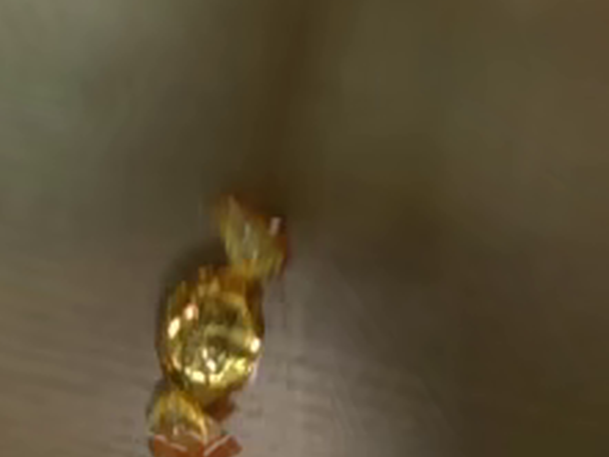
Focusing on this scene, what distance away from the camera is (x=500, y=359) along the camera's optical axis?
19.8 cm

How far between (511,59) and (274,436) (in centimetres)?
9.4

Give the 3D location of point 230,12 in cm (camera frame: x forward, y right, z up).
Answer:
(18.0, -1.5, 4.3)

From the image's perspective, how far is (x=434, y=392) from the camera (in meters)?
0.198

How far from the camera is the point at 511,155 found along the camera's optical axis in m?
0.189

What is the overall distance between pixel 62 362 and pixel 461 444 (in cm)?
8.9

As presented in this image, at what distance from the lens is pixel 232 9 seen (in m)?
0.180

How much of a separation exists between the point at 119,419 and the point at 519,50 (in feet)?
0.376

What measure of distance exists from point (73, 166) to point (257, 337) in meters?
0.052

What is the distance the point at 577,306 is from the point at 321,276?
55 millimetres

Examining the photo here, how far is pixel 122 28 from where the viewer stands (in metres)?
0.179

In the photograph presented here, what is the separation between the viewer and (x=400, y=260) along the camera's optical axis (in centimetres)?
19.2

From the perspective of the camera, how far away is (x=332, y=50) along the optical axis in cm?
18.3

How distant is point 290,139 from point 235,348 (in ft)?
0.144

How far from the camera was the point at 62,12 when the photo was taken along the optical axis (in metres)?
0.178

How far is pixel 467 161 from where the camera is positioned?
0.618 ft

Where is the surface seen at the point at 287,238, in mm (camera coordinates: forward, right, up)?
(188, -4, -2)

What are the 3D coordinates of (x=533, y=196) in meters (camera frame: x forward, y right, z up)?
(0.191, 0.047, 0.007)
